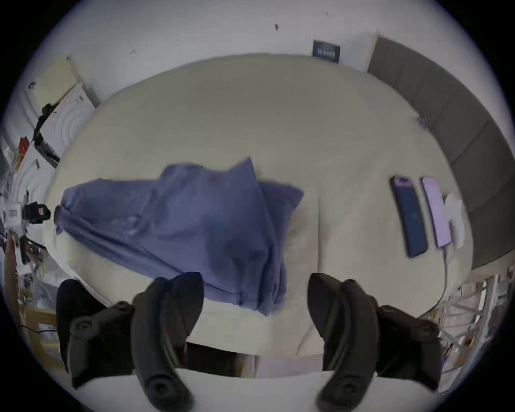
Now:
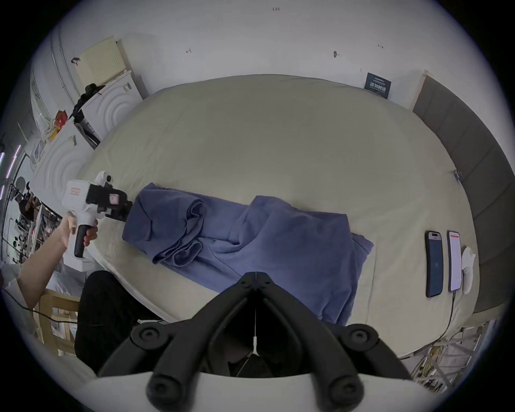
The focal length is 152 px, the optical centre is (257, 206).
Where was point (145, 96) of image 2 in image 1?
[97, 104]
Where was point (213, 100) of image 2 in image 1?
[152, 93]
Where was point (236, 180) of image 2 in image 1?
[157, 158]
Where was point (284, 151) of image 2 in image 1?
[206, 121]
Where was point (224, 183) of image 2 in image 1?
[147, 163]
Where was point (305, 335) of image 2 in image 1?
on the gripper
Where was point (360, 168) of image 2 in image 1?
[291, 120]
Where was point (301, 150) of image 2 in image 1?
[224, 115]
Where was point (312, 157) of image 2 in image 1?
[235, 120]
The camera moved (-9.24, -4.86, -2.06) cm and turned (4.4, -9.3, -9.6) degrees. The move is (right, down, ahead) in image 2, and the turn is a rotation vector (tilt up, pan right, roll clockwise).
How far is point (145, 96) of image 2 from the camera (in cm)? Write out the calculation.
In image 1: (97, 104)
Lens distortion: too large to triangulate
Depth ≈ 98.7 cm
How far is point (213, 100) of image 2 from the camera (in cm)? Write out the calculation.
In image 1: (152, 93)
Lens distortion: too large to triangulate
Depth ≈ 53.2 cm
